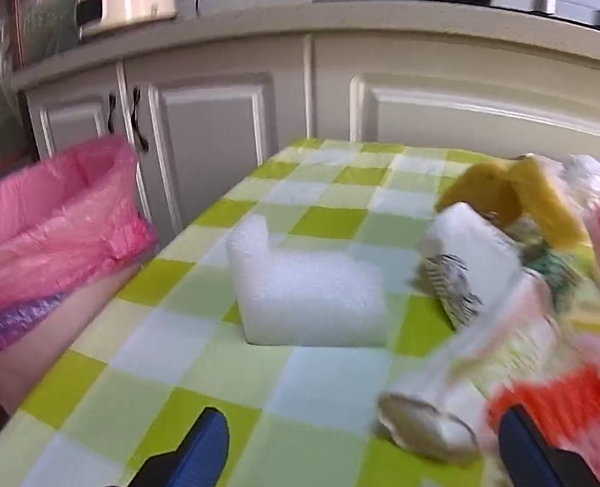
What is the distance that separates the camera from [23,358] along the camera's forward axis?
26.3 cm

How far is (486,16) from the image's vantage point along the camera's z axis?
1.417ft

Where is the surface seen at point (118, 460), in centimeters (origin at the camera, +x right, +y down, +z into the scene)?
(-9.7, 10.5, 18.1)

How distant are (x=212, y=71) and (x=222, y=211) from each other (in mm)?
356

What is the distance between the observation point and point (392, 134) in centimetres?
59.0

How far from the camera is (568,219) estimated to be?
217 mm

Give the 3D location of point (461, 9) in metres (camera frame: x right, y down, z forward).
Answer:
(0.184, -0.300, 0.441)

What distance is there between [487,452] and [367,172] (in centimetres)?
35.6

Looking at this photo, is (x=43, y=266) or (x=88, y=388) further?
(x=43, y=266)

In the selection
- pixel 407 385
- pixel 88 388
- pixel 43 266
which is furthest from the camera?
pixel 43 266

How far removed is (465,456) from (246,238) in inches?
6.09

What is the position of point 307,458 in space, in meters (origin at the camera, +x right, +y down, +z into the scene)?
(0.001, 0.098, 0.175)

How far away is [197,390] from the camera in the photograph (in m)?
0.218

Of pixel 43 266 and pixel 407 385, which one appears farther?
pixel 43 266

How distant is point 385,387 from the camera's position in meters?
0.207

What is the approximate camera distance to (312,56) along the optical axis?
579 mm

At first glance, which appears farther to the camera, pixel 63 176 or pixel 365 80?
pixel 365 80

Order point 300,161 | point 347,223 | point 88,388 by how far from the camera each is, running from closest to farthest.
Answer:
point 88,388 → point 347,223 → point 300,161

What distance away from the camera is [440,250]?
23.8 centimetres

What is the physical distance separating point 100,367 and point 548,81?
1.896 ft

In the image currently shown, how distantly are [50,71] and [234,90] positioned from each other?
47.5 centimetres

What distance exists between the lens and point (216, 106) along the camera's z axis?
0.677 m

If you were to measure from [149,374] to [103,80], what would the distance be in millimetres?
716
